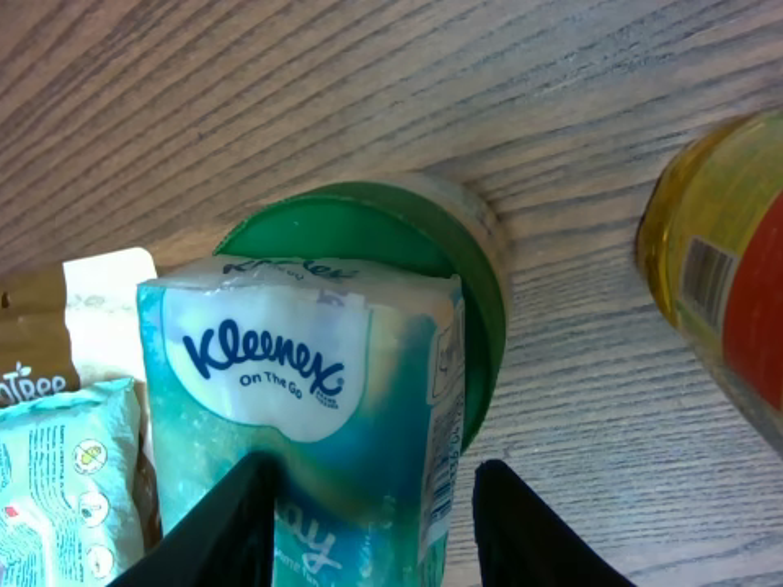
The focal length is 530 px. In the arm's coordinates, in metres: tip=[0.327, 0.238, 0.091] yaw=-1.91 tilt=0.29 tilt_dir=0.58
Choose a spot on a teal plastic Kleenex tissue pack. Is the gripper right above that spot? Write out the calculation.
Teal plastic Kleenex tissue pack: pixel (307, 367)
Where the gripper would land: (389, 485)
Error right in the image ≈ -0.011 m
Error up in the image ≈ 0.026 m
Image right, in the arm's axes = (cos(yaw), sin(yaw)) = (cos(-1.91), sin(-1.91)) = (-0.333, -0.943)
Image up, in the arm's axes = (-sin(yaw), cos(yaw)) = (0.943, -0.333)
Move = error right · image right + error up · image up = -0.011 · (-0.333, -0.943) + 0.026 · (0.943, -0.333) = (0.028, 0.002) m
New position = tip + move = (0.327, 0.238) + (0.028, 0.002) = (0.355, 0.240) m
Distance to move = √(0.028² + 0.002²) = 0.028 m
Lined up (within 0.02 m)? 0.028 ≥ 0.02, so no
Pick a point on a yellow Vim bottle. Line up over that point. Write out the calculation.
Yellow Vim bottle: pixel (778, 260)
Where the gripper would land: (389, 485)
Error right in the image ≈ 0.058 m
Error up in the image ≈ 0.043 m
Image right, in the arm's axes = (cos(yaw), sin(yaw)) = (cos(-1.91), sin(-1.91)) = (-0.333, -0.943)
Image up, in the arm's axes = (-sin(yaw), cos(yaw)) = (0.943, -0.333)
Move = error right · image right + error up · image up = 0.058 · (-0.333, -0.943) + 0.043 · (0.943, -0.333) = (0.021, -0.069) m
New position = tip + move = (0.327, 0.238) + (0.021, -0.069) = (0.348, 0.169) m
Distance to move = √(0.021² + (-0.069)²) = 0.072 m
Lined up to begin with (within 0.02 m)? 0.072 ≥ 0.02, so no
